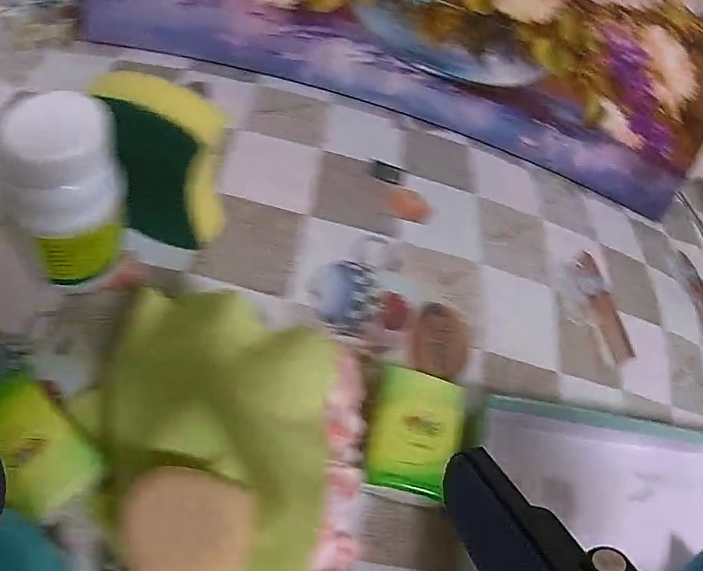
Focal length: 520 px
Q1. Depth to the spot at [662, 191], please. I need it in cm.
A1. 45.8 cm

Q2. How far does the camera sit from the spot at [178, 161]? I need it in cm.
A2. 23.4 cm

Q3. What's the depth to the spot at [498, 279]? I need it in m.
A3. 0.352 m

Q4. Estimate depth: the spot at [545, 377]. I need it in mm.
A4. 320 mm

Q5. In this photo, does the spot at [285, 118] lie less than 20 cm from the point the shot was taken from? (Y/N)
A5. N

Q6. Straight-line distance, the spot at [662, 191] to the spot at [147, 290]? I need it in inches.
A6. 19.1 in

